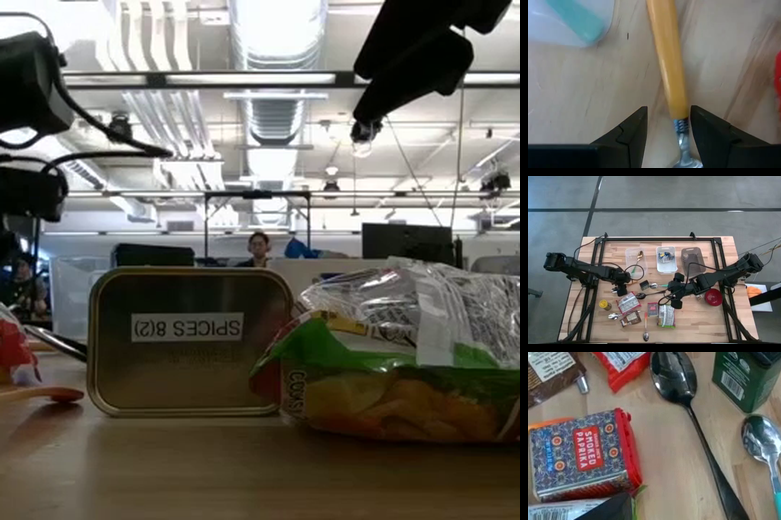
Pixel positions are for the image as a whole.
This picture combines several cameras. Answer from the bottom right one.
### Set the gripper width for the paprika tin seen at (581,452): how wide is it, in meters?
~0.083 m.

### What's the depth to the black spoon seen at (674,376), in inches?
~11.7 in.

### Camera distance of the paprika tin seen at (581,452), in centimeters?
~24.2 cm.

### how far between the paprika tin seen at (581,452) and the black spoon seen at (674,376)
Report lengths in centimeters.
~12.1 cm.

